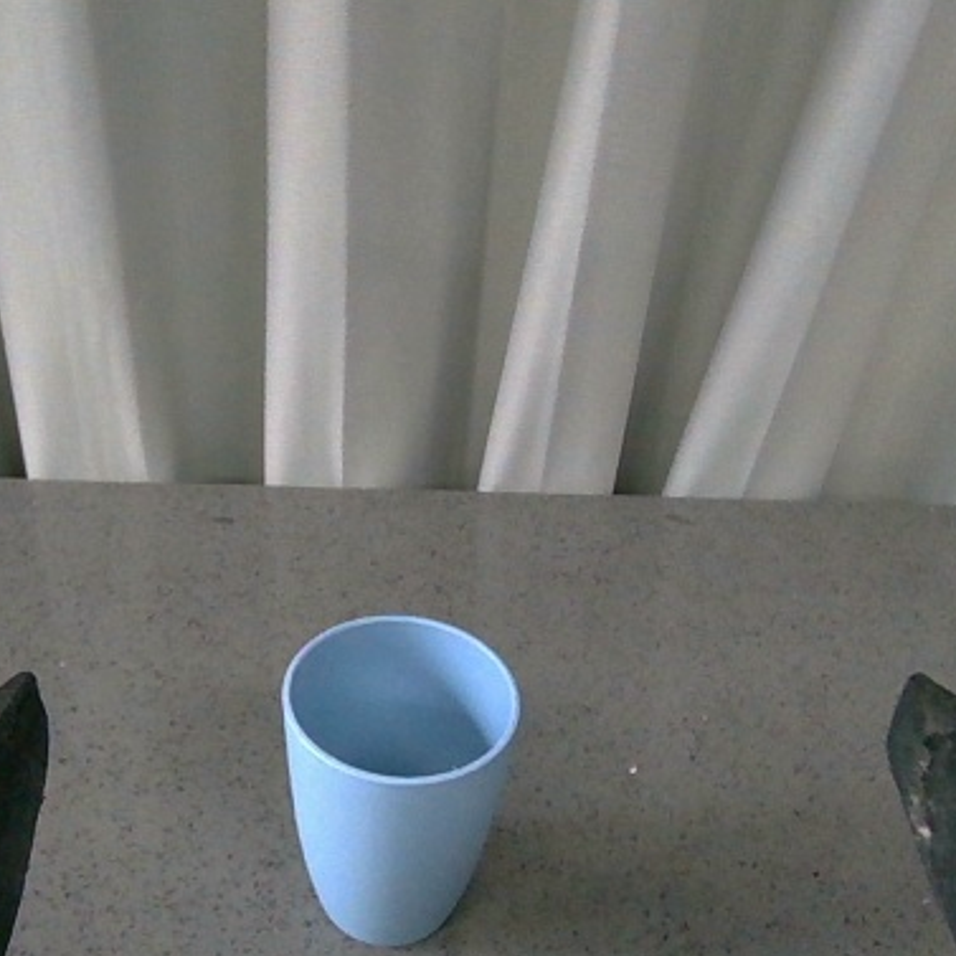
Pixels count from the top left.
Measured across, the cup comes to seven centimetres.
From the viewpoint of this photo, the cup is thirty-eight centimetres away.
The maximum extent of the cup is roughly twelve centimetres.
